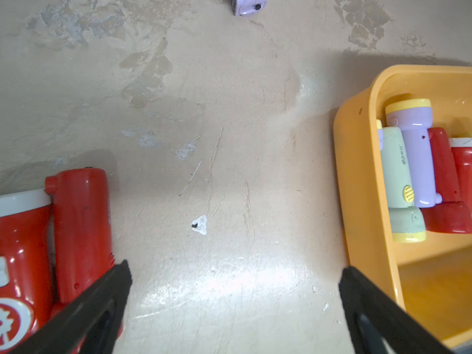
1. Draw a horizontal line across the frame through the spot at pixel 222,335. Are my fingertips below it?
No.
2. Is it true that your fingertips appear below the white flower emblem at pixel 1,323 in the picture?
No.
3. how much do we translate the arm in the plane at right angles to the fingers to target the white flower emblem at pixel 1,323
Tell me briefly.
Approximately 15.2 centimetres left and 6.6 centimetres down.
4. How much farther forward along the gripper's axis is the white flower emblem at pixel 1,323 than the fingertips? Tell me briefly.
Approximately 1.8 centimetres.
